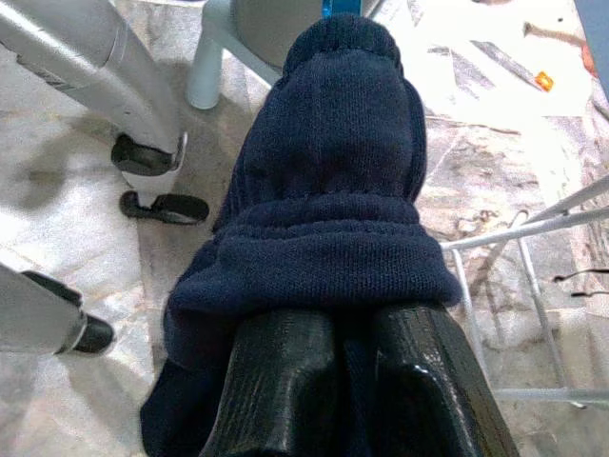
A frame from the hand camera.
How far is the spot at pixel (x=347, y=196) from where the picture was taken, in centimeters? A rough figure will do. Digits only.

8

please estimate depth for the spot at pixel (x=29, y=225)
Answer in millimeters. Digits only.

778

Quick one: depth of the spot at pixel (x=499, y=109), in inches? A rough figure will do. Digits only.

49

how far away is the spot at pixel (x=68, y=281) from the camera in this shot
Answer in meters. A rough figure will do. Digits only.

0.76

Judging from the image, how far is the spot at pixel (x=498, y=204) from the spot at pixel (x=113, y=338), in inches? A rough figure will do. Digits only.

41

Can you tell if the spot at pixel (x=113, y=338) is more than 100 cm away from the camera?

nope

